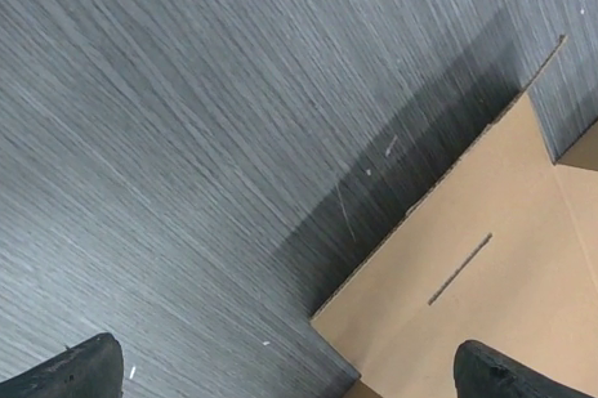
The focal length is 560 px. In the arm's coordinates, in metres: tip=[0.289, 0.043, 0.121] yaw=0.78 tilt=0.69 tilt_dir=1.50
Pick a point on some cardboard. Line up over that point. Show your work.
Cardboard: pixel (513, 267)
Where the gripper would land: (151, 225)
Gap right in the picture ≈ 0.242 m
Gap up in the picture ≈ -0.075 m
Picture right, in the arm's axes = (cos(yaw), sin(yaw)) = (cos(0.78), sin(0.78)) = (0.711, 0.703)
Picture up, in the arm's axes = (-sin(yaw), cos(yaw)) = (-0.703, 0.711)
Move = gap right × picture right + gap up × picture up = 0.242 × (0.711, 0.703) + (-0.075) × (-0.703, 0.711) = (0.225, 0.117) m
Goal = tip + move = (0.289, 0.043) + (0.225, 0.117) = (0.514, 0.160) m
Distance to move = √(0.225² + 0.117²) = 0.254 m
Lined up before the move (within 0.02 m)? 0.254 ≥ 0.02, so no
